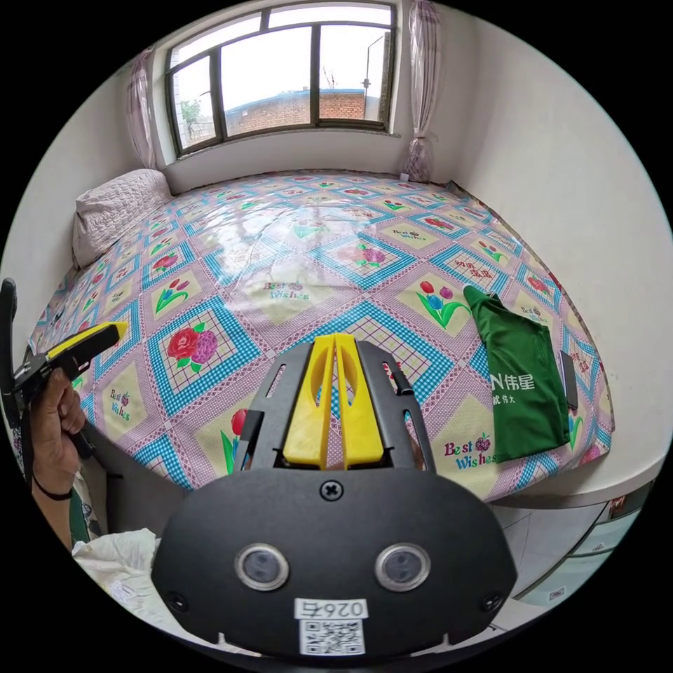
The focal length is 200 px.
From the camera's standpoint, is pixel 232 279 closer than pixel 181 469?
No

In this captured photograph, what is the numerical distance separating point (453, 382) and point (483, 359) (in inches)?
4.88

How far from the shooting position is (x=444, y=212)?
998 mm

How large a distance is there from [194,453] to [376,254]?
777 millimetres

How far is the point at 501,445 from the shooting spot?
0.989 ft

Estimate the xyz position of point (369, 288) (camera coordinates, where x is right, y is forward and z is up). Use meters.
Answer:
(0.089, 0.555, 0.152)

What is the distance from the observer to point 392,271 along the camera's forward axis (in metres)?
0.602

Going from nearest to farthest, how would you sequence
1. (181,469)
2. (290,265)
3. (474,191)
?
(181,469) < (290,265) < (474,191)

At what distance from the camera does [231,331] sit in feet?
1.513

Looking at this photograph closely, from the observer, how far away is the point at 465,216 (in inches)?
39.56

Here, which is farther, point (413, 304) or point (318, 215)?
point (318, 215)

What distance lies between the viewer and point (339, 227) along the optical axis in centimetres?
77.6

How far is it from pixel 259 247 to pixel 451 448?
862 millimetres

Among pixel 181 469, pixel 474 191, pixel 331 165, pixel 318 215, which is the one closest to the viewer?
pixel 181 469

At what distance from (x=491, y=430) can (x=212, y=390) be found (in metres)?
0.625

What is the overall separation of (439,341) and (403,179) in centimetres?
189.1

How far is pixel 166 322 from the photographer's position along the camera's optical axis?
0.477 meters

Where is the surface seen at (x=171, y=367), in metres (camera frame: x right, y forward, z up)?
(-0.428, 0.396, -0.068)

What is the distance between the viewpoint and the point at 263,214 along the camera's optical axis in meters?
0.882

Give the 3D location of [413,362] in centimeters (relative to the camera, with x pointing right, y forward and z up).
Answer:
(17.1, 42.4, -4.7)

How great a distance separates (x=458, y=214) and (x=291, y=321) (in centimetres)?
132.0

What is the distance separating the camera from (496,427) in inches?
12.85

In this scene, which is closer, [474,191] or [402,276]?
[402,276]
